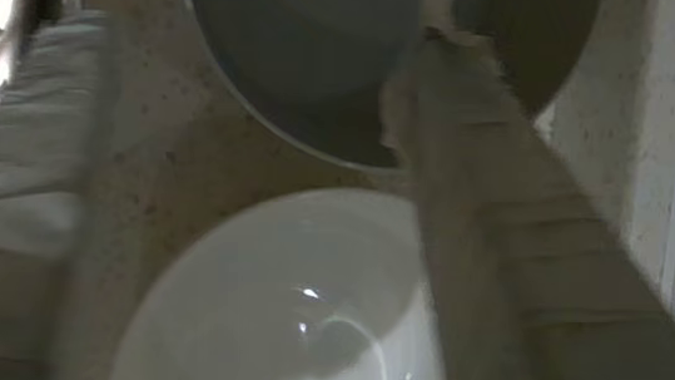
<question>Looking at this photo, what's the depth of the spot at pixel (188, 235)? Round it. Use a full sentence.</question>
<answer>From where the picture was taken, the spot at pixel (188, 235) is about 26 cm away.</answer>
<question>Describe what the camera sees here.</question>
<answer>The view looks down on a speckled brownish surface in dim light. A shiny white bowl sits near the bottom, and a dark grey round container with a pale rim is above it. Blurry gripper fingers reach in from the left and right sides.</answer>
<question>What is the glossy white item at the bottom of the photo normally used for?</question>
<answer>Holding or serving food</answer>
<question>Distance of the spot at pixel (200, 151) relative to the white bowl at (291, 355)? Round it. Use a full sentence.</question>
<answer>Taking depth into account, the white bowl at (291, 355) and the spot at pixel (200, 151) are 8 cm apart.</answer>
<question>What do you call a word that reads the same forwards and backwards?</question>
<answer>A word that reads the same in both directions is called a palindrome.</answer>
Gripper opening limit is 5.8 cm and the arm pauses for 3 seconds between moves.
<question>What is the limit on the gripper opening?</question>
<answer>5.8 cm</answer>
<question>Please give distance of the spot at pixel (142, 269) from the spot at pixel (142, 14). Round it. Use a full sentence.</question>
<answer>The real-world distance between the spot at pixel (142, 269) and the spot at pixel (142, 14) is approximately 8 cm.</answer>
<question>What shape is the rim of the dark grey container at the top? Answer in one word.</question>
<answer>Round</answer>
